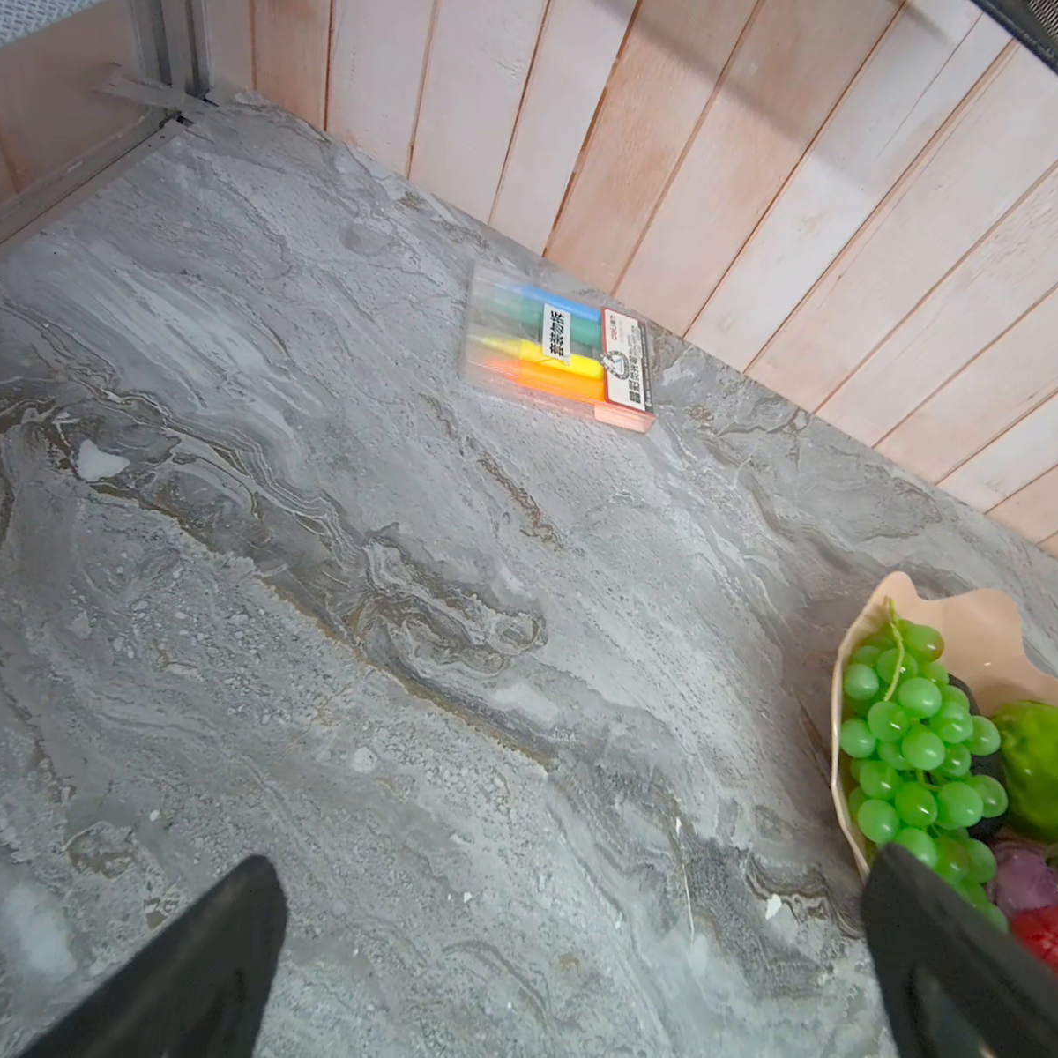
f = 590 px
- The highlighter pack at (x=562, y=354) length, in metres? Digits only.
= 0.132
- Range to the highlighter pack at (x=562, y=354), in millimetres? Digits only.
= 400
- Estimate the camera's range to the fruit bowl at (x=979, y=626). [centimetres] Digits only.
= 37.1
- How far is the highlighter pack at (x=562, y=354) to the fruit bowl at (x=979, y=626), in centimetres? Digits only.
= 31.2
